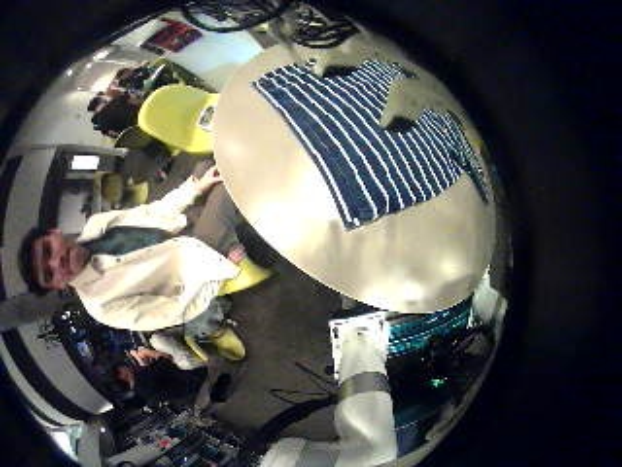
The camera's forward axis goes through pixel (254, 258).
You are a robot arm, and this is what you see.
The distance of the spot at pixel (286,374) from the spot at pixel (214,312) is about 0.97 metres.
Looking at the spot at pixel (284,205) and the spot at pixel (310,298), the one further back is the spot at pixel (310,298).
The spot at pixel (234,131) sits 0.28 metres from the camera.
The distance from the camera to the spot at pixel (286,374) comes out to 1.19 metres.
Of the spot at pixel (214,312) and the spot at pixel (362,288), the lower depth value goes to the spot at pixel (362,288).
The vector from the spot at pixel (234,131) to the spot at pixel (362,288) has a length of 0.43 metres.
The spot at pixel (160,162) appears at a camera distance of 1.53 metres.
